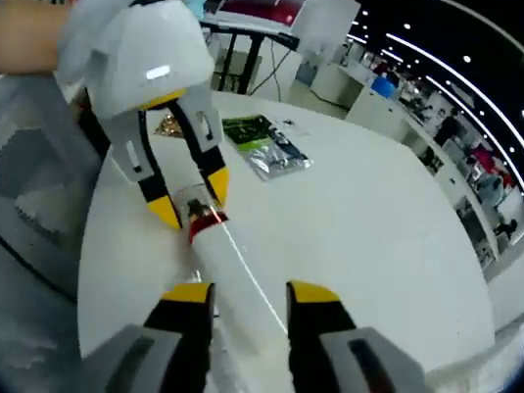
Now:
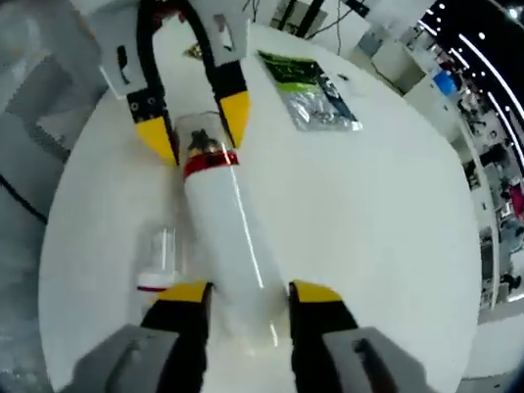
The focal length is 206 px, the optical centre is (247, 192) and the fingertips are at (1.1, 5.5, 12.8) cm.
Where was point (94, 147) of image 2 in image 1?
[106, 222]
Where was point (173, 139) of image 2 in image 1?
[176, 210]
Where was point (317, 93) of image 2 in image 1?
[270, 145]
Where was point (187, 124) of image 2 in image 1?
[183, 196]
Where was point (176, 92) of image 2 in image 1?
[166, 170]
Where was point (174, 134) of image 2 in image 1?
[176, 206]
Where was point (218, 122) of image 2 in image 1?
[206, 190]
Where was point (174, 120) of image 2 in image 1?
[173, 194]
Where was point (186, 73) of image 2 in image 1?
[167, 152]
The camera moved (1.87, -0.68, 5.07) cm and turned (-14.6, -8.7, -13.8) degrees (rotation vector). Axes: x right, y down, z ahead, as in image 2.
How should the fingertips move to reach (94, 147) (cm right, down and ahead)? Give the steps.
Same point in image 1: (106, 222)
Lens distortion: too large to triangulate
Estimated depth: about 14.1 cm
Right of the camera: about -13.5 cm
Down from the camera: about -3.9 cm
Offset = (right, down, depth) - fingertips = (-13.5, -3.9, 14.1) - (1.1, 5.5, 12.8) = (-14.6, -9.4, 1.3) cm
Between the fingers? no
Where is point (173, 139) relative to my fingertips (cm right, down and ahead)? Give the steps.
Same point in image 1: (176, 210)
Lens distortion: small
Corrected for the turn = (176, 210) rotated by (14.6, 8.7, 13.8) degrees = (212, 144)
Disparity in x = 212 - 173 = 39 px
Pixels from centre = 212 - 247 = -35 px
Depth = (focal length * move right - pixels from centre * move ahead) / disparity = (206 * 1.87 - (-35) * 5.07) / 39 = (385.22 - (-177.45)) / 39 = 562.67 / 39 = 14.4 cm
Right of the camera: about -5.5 cm
Down from the camera: about -3.9 cm
Offset = (right, down, depth) - fingertips = (-5.5, -3.9, 14.4) - (1.1, 5.5, 12.8) = (-6.6, -9.4, 1.6) cm
Between the fingers? no
